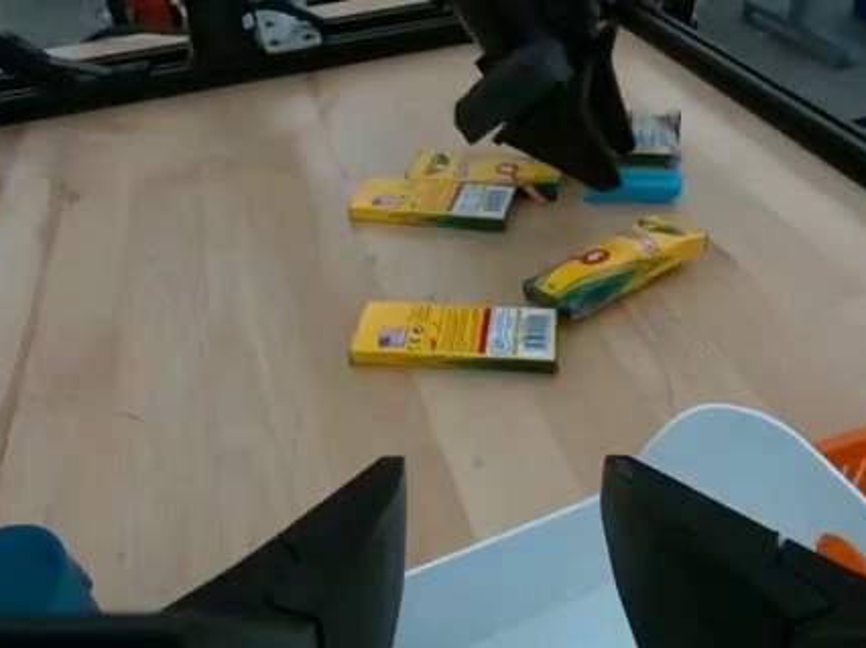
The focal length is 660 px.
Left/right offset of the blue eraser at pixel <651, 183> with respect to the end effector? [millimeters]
116 mm right

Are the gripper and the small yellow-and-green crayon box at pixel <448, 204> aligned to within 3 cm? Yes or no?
yes

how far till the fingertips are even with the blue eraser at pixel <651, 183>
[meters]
approx. 0.31 m

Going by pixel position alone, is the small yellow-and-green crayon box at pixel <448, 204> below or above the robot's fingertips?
above

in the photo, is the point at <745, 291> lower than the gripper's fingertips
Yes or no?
no

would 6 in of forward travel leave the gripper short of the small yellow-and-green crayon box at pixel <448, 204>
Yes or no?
yes

